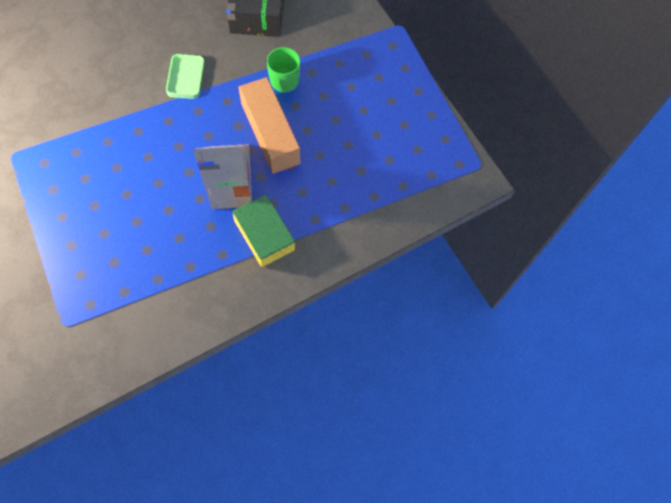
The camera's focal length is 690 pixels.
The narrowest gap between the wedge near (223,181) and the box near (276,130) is 1.5 cm.
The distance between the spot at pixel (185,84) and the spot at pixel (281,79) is 15.9 cm.
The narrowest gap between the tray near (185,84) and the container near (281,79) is 10.8 cm.
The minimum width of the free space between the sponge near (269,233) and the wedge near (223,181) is 0.7 cm.
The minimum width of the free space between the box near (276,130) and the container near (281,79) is 1.3 cm.
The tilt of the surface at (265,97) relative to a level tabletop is 0°.
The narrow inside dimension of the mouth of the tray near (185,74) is 4.8 cm.
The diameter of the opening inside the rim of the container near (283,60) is 4.8 cm.
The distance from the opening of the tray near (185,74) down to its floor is 0.8 cm.
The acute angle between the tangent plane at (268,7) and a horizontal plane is 0°.
